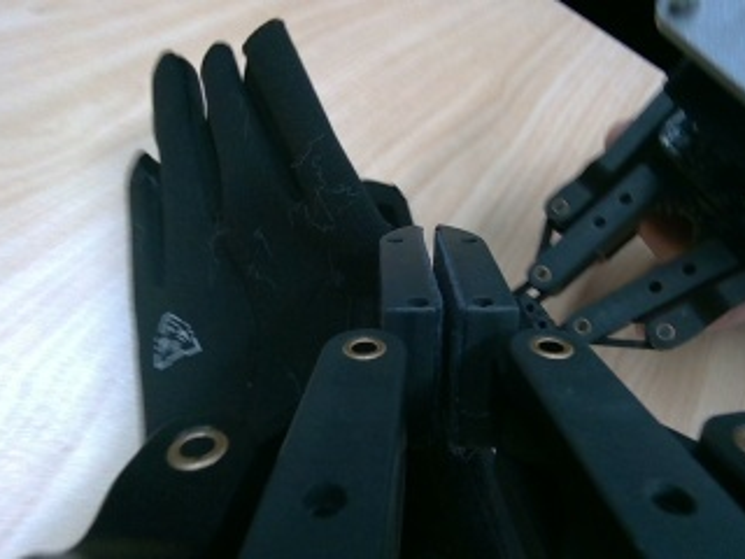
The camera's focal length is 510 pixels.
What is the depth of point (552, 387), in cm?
6.7
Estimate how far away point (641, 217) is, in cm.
15.5
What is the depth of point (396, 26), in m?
0.306
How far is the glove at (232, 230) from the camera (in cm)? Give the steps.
Physical span: about 10.7 cm
Edges: (134, 235), (408, 223)
Span in pixels = sqrt((408 - 134)^2 + (235 - 223)^2) = 274 px
Distance from the camera = focal length * physical span / span in pixels = 510 * 10.7 / 274 = 19.9 cm
